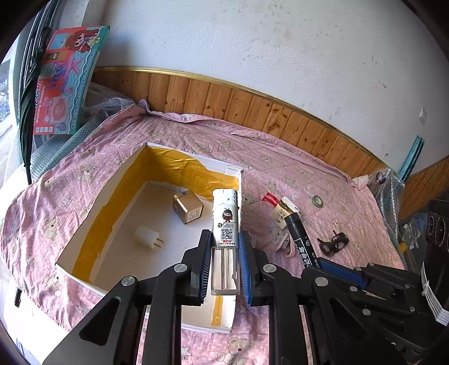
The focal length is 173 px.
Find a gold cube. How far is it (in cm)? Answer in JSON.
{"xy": [189, 209], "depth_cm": 34.3}
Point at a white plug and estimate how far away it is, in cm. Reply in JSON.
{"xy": [148, 237], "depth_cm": 29.4}
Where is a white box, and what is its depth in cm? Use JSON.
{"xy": [106, 216], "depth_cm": 24.9}
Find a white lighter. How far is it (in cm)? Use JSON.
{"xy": [226, 219], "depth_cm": 12.3}
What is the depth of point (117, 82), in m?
0.590
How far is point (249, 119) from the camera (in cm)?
70.4
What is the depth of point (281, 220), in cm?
42.4
